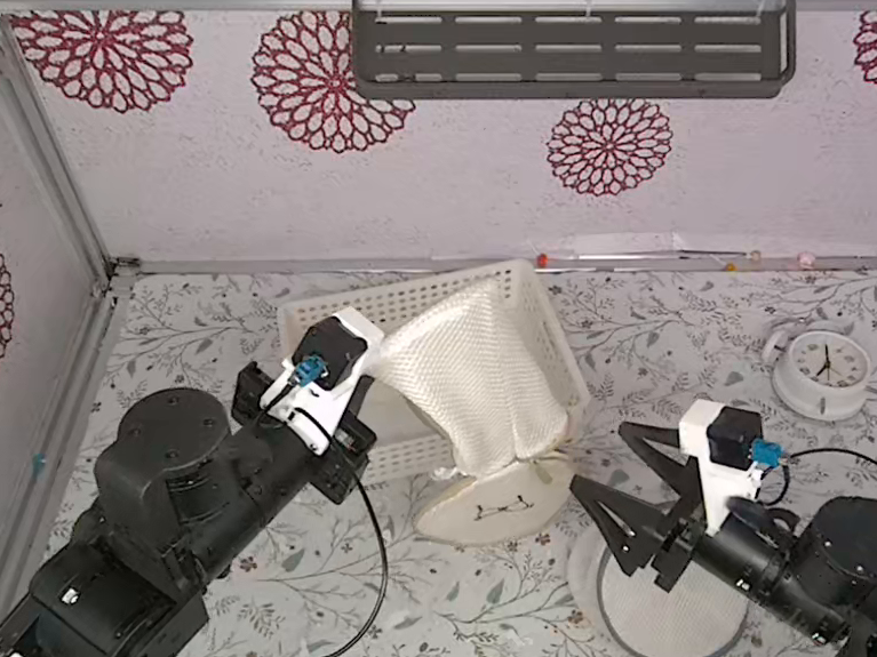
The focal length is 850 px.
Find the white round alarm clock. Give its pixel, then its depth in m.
(822, 373), 1.061 m
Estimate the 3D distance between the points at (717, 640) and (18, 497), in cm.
83.8
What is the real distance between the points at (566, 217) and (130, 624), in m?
0.92
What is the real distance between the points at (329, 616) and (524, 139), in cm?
65.0
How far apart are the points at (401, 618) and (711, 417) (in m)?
0.48
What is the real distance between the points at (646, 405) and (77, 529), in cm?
74.7
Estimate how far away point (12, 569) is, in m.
0.97
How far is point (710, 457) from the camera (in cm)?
56.9
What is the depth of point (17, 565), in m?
0.96
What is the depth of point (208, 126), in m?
1.10
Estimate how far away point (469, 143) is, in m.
1.15
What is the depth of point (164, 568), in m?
0.47
